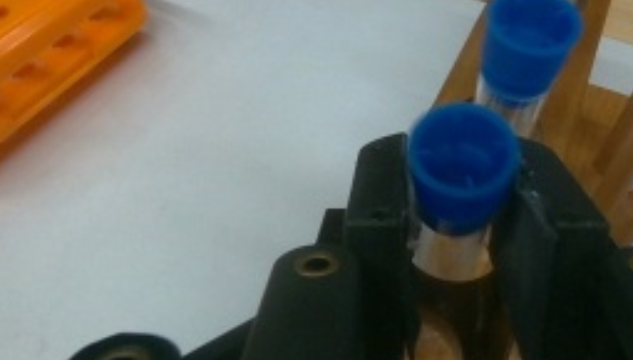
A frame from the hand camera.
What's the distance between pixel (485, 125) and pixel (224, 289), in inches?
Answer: The distance is about 6 in.
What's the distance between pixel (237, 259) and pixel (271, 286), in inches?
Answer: The distance is about 6 in.
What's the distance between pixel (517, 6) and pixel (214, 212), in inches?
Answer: The distance is about 6 in.
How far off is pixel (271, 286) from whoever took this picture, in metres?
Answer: It's 0.07 m away.
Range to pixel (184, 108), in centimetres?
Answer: Roughly 26 cm from the viewpoint.
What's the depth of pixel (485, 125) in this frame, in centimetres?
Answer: Looks like 8 cm.
